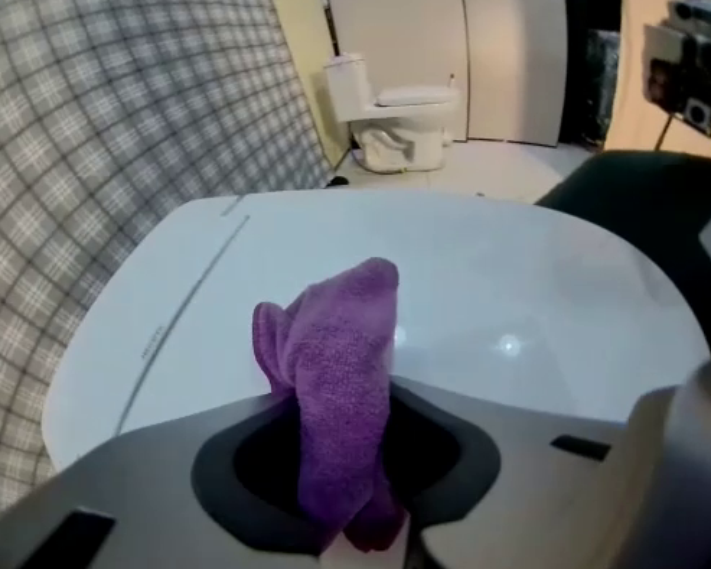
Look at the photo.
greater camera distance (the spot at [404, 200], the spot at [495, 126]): The spot at [495, 126].
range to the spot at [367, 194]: 9.1 inches.
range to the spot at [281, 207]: 9.4 inches.
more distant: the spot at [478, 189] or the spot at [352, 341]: The spot at [478, 189].
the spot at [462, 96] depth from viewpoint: 44.4 inches.
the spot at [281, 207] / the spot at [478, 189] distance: 41.7 inches.
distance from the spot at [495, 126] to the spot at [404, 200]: 69.7 inches.
